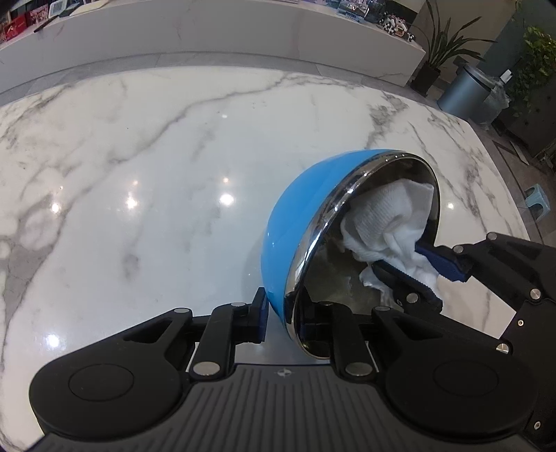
### Which object lies further away from the lens, the point at x=114, y=140 or the point at x=365, y=228? Tell me briefly.
My answer is the point at x=114, y=140.

### What's the depth to the point at x=331, y=314? Tell me briefly.
About 9.5 cm from the camera.

### Estimate, in the real 3D scene, the distance from the point at x=114, y=140 to the point at x=228, y=180. Tell me briefly.
Straight line: 13.2 cm.

### How far off is the point at x=463, y=116 from whoever took this picture? Tell me briefly.
Maybe 131.5 cm.

### Work out how far the point at x=365, y=228 is from the point at x=88, y=95. Tell me briefly.
That's roughly 35.5 cm.

### Range to the point at x=228, y=180? Tell me briefly.
About 22.1 cm from the camera.

